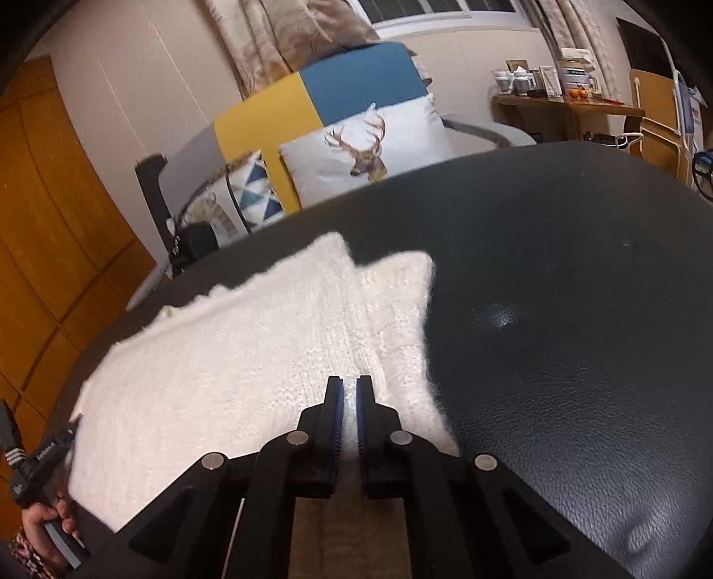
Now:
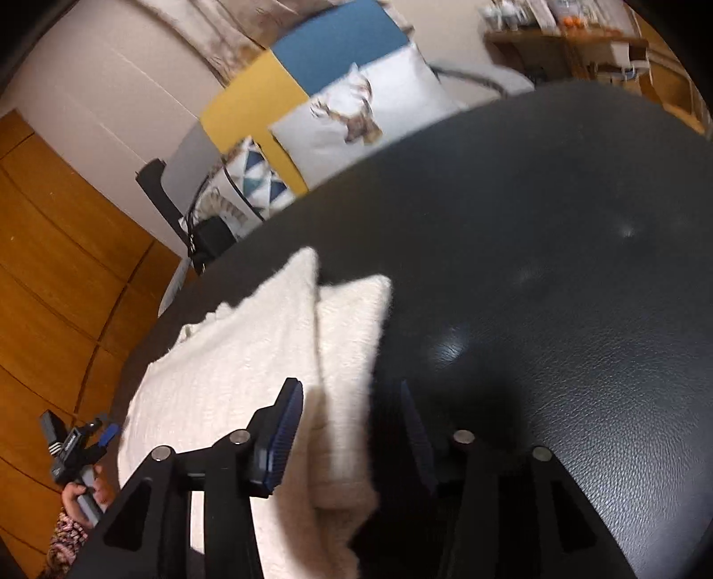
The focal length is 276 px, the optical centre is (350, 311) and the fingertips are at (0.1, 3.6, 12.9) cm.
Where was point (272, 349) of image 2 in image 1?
[304, 310]
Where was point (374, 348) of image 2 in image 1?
[425, 309]
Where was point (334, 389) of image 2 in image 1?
[388, 342]
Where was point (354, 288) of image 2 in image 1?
[400, 257]
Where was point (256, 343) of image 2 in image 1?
[279, 307]
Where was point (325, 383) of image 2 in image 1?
[375, 339]
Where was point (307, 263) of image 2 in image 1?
[337, 242]
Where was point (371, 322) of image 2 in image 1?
[422, 286]
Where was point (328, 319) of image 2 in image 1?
[371, 285]
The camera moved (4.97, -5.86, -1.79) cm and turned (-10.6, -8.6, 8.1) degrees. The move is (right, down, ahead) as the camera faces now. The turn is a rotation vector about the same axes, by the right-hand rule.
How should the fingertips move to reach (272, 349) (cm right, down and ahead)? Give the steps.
Same point in image 1: (304, 310)
Lens distortion: small
Without the rotation = (304, 310) rotated by (10.6, 8.6, -8.1) degrees = (342, 262)
Disparity in y = 262 - 349 = -87 px
Pixels from centre = 262 - 311 = -49 px
Depth = (focal length * move down - pixels from centre * move ahead) / disparity = (276 * (-5.86) - (-49) * (-1.79)) / (-87) = (-1617.36 - 87.71) / (-87) = -1705.07 / (-87) = 19.6 cm
Right of the camera: about -5.8 cm
Down from the camera: about 2.8 cm
Offset = (right, down, depth) - fingertips = (-5.8, 2.8, 19.6) - (0.1, 3.6, 12.9) = (-5.9, -0.8, 6.7) cm
If I closed now, would that point be between the fingertips? no
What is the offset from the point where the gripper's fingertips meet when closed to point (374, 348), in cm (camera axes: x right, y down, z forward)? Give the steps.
Same point in image 1: (425, 309)
Lens distortion: small
Without the rotation = (425, 309) rotated by (10.6, 8.6, -8.1) degrees = (469, 241)
Disparity in y = 241 - 348 = -107 px
Pixels from centre = 241 - 311 = -70 px
Depth = (focal length * move down - pixels from centre * move ahead) / disparity = (276 * (-5.86) - (-70) * (-1.79)) / (-107) = (-1617.36 - 125.3) / (-107) = -1742.66 / (-107) = 16.3 cm
Right of the camera = (x - centre x) * depth / focal length = (374 - 350) * 16.3 / 276 = 1.4 cm
Down from the camera = (y - centre y) * depth / focal length = (348 - 311) * 16.3 / 276 = 2.2 cm
Offset = (right, down, depth) - fingertips = (1.4, 2.2, 16.3) - (0.1, 3.6, 12.9) = (1.3, -1.4, 3.4) cm
If I closed now, would that point be between the fingertips? no
